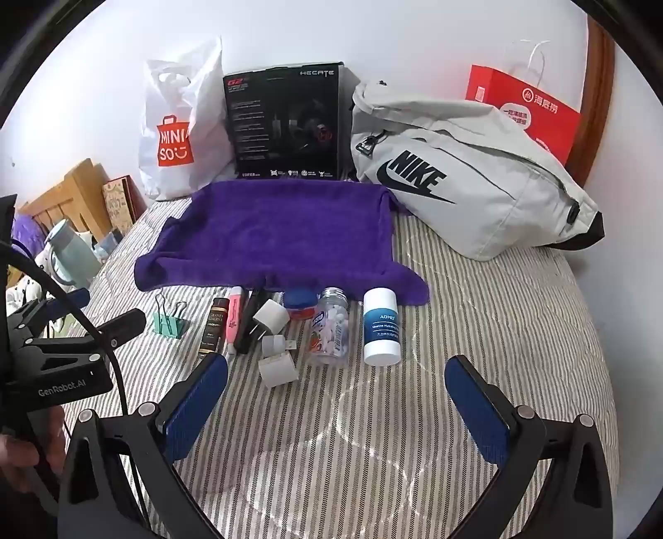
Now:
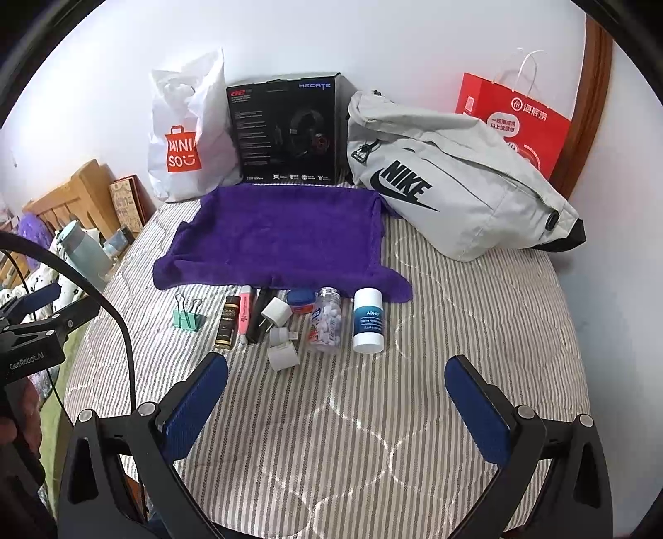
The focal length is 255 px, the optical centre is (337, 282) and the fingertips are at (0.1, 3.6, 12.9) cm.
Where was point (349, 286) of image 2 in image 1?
[356, 287]
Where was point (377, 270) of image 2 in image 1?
[390, 268]
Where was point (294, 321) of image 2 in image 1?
[292, 328]
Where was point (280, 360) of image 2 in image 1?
[274, 375]
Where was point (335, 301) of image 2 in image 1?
[341, 303]
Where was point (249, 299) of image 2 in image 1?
[240, 301]
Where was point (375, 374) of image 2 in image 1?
[390, 390]
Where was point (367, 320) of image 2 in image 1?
[380, 326]
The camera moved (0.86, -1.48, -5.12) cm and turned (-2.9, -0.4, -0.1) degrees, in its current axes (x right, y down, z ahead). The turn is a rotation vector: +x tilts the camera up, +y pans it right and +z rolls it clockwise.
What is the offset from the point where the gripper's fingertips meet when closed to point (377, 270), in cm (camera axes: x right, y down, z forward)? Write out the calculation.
Same point in image 1: (390, 268)
Lens distortion: small
Without the rotation = (390, 268) rotated by (2.9, 0.4, 0.1) degrees = (392, 255)
Shift in x = 392 − 377 = 15 px
Pixels from centre = 392 − 337 = 55 px
Depth = (focal length × move right − pixels from centre × move ahead) ÷ shift = (255 × 0.86 − 55 × (-5.12)) ÷ 15 = (219.3 − (-281.6)) ÷ 15 = 500.9 ÷ 15 = 33.4 cm
Right of the camera ≈ 5.4 cm
Down from the camera ≈ -1.5 cm
From the fingertips = (right, down, depth) − fingertips = (5.4, -1.5, 33.4) − (0.1, 3.6, 12.9) = (5.3, -5.1, 20.5) cm
Would the fingertips close on that exact spot? no
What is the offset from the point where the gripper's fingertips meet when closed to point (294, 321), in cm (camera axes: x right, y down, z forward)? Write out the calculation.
Same point in image 1: (292, 328)
Lens distortion: small
Without the rotation = (292, 328) rotated by (2.9, 0.4, 0.1) degrees = (294, 315)
Shift in y = 315 − 321 = -6 px, too small to triangulate
Depth ≈ 32.7 cm
Right of the camera = (x − centre x) × depth ÷ focal length = (294 − 337) × 32.7 ÷ 255 = -5.5 cm
Down from the camera = (y − centre y) × depth ÷ focal length = (321 − 282) × 32.7 ÷ 255 = 5.0 cm
From the fingertips = (right, down, depth) − fingertips = (-5.5, 5.0, 32.7) − (0.1, 3.6, 12.9) = (-5.6, 1.4, 19.8) cm
Would the fingertips close on that exact spot? no
